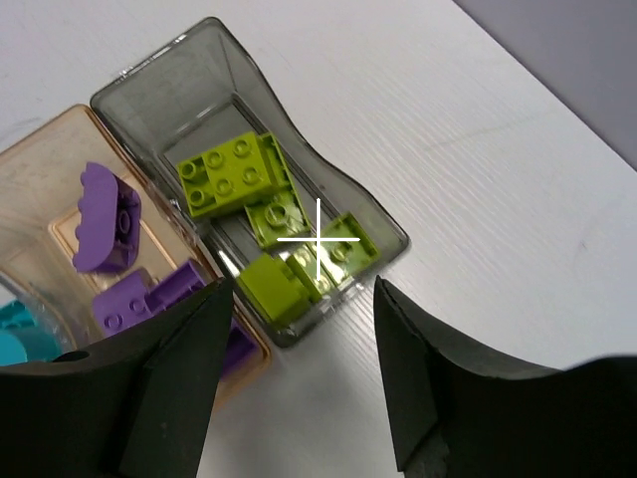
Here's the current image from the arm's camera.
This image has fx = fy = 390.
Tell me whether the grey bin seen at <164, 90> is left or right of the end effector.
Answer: left
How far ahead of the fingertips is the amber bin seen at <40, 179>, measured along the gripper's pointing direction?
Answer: 7.8 cm
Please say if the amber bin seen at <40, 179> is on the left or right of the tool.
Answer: left
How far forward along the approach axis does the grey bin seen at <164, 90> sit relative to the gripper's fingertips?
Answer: 12.6 cm
